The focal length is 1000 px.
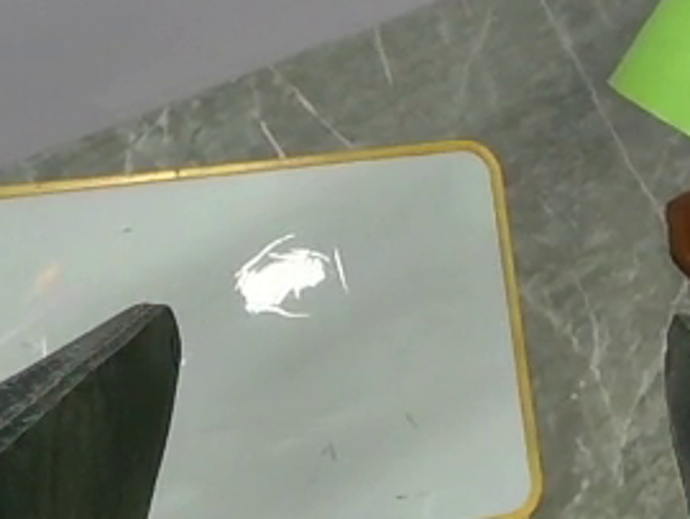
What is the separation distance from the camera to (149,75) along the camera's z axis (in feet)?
2.363

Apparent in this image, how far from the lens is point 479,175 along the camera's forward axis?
55.1 cm

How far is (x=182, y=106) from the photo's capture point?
0.746m

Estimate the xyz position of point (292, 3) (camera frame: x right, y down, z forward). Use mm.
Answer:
(-38, -188, 732)

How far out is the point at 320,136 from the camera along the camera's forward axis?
28.68 inches

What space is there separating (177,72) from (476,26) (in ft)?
0.785

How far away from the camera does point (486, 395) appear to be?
54.6 centimetres

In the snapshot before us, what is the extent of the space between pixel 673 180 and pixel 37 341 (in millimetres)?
441

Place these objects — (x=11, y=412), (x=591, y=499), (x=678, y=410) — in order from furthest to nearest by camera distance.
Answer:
(x=591, y=499) → (x=678, y=410) → (x=11, y=412)

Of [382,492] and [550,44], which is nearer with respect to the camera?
[382,492]

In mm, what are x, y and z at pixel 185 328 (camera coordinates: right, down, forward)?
(-81, 35, 528)

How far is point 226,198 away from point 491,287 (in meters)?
0.152

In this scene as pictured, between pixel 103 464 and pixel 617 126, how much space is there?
2.175 ft

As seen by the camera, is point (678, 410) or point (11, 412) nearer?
point (11, 412)

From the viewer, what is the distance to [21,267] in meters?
0.520

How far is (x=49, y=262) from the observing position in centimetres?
52.2

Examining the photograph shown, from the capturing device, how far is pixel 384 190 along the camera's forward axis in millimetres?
545

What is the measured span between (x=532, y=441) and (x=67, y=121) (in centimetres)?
39.3

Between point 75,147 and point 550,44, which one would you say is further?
point 550,44

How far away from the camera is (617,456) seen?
587mm

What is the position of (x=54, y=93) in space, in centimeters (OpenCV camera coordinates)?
(-19.5, -11.3, 69.0)

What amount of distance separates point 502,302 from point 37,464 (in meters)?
0.462

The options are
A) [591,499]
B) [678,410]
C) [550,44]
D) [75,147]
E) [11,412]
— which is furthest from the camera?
[550,44]
